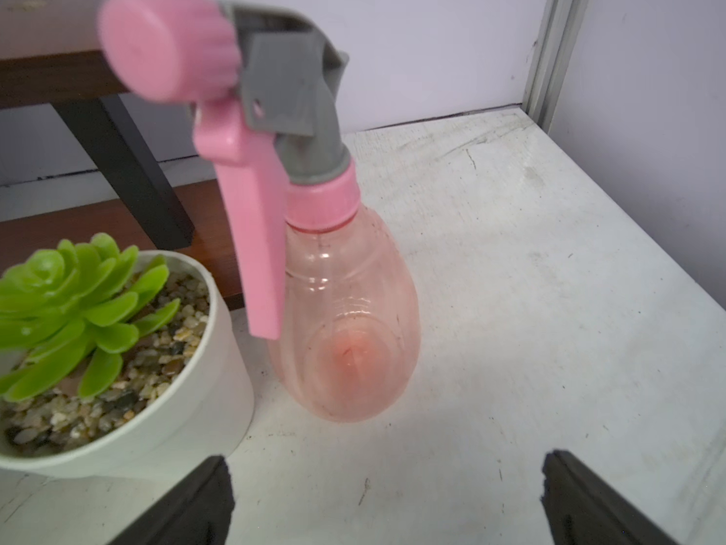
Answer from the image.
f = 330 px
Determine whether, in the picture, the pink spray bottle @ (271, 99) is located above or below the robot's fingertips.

Above

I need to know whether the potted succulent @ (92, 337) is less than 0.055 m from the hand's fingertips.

No

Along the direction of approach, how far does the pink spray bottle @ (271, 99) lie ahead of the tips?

1.8 cm

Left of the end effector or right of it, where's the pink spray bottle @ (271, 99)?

Left

